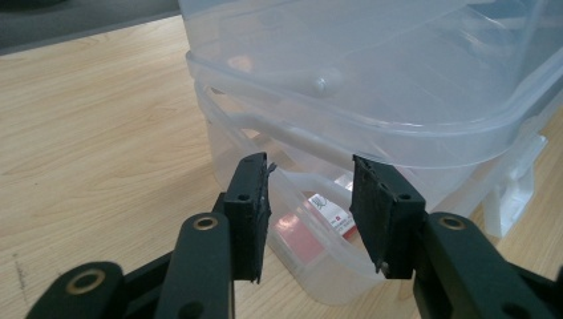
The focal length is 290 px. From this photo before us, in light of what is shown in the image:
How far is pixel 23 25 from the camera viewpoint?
133.3 cm

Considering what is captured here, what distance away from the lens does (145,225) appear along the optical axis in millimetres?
237

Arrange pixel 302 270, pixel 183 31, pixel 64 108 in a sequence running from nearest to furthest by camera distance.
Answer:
pixel 302 270 → pixel 64 108 → pixel 183 31

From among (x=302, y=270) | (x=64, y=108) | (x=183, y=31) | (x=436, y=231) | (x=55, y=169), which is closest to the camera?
(x=436, y=231)

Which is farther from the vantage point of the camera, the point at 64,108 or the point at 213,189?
the point at 64,108

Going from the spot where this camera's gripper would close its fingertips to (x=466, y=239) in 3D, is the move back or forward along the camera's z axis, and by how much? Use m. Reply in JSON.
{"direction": "back", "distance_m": 0.050}

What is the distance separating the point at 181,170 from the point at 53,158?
0.378ft

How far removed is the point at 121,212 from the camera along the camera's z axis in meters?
0.242

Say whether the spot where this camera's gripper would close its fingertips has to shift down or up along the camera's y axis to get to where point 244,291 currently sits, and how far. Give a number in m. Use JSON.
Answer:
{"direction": "down", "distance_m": 0.091}

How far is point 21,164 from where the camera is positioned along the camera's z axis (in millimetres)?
256

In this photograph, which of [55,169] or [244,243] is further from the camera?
[55,169]

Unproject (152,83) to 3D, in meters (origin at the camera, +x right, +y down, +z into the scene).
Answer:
(-0.155, -0.091, 0.343)

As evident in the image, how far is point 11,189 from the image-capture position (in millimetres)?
241

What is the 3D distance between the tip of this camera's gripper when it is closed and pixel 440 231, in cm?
5.5

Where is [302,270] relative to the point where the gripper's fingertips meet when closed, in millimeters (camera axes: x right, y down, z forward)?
(6, 79, 110)

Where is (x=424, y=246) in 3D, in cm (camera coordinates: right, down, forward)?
(3.6, 2.2, 7.2)

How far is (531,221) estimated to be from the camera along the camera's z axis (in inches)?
11.46

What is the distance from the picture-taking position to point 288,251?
231mm

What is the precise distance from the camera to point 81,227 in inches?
9.00

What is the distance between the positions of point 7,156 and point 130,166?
0.108m

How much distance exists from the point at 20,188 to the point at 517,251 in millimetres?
446

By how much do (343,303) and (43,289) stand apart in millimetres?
215

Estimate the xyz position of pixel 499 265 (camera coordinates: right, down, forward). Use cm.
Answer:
(4.2, 2.1, 5.6)

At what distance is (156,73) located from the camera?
0.353 meters

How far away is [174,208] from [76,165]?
0.103m

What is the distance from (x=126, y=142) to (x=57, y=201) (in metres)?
0.077

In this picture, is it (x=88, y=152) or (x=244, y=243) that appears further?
(x=88, y=152)
